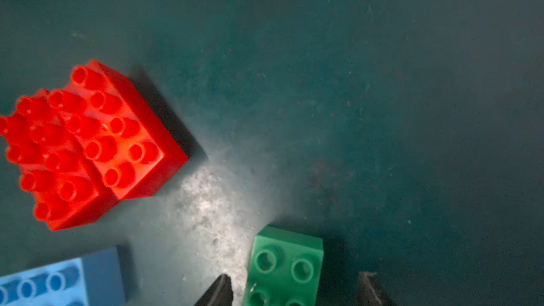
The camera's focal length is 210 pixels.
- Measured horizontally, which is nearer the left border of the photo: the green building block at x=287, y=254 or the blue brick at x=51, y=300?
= the blue brick
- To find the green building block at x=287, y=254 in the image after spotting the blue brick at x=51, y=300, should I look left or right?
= right
